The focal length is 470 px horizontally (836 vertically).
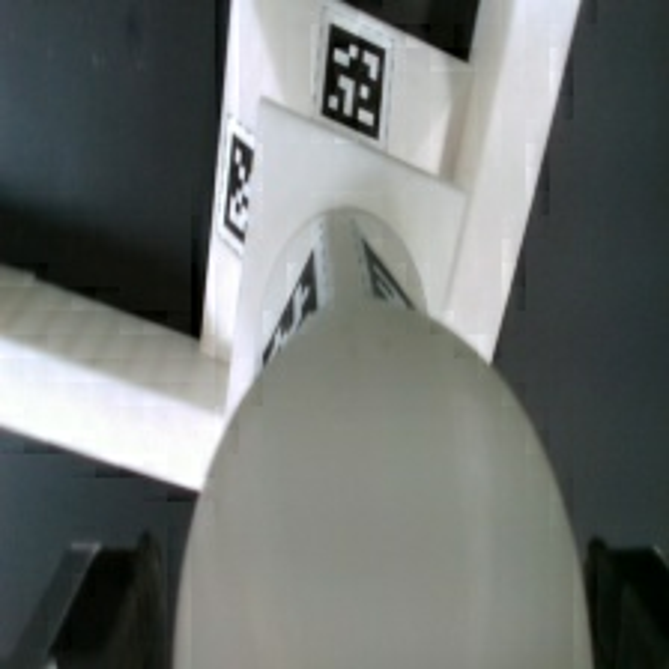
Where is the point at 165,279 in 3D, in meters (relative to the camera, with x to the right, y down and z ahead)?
(-0.069, -0.011, 0.187)

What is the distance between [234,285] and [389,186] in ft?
0.26

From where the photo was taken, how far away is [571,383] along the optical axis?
21.3 cm

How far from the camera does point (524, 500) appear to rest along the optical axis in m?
0.07

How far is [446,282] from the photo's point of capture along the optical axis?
128 mm

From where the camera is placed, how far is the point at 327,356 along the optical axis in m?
0.07

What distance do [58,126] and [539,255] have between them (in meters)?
0.19

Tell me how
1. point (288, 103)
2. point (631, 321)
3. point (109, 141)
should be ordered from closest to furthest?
point (288, 103) → point (109, 141) → point (631, 321)

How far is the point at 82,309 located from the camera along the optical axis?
182 mm

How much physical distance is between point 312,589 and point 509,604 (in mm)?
26

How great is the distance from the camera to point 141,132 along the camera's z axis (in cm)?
17.4

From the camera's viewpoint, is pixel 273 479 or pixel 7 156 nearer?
pixel 273 479

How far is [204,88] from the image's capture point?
17.2cm

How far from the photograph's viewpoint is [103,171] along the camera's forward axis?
0.579 feet

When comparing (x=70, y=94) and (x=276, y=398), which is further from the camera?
(x=70, y=94)

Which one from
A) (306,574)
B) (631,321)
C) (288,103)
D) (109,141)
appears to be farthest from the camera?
(631,321)

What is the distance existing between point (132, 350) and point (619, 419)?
0.21 meters

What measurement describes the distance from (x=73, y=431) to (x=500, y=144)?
157 millimetres

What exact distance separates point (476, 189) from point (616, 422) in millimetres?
116

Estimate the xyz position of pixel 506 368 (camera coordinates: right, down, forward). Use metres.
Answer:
(0.074, 0.010, 0.208)

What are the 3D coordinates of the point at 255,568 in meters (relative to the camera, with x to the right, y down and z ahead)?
(-0.011, 0.018, 0.062)

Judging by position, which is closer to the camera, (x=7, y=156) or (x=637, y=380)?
(x=7, y=156)

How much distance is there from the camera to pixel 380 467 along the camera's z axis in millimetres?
65
